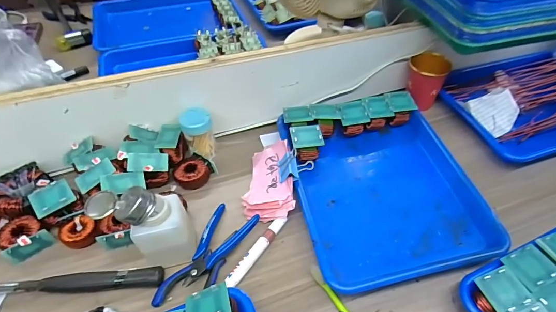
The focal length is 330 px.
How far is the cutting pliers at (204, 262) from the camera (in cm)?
40.9
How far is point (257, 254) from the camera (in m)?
0.414
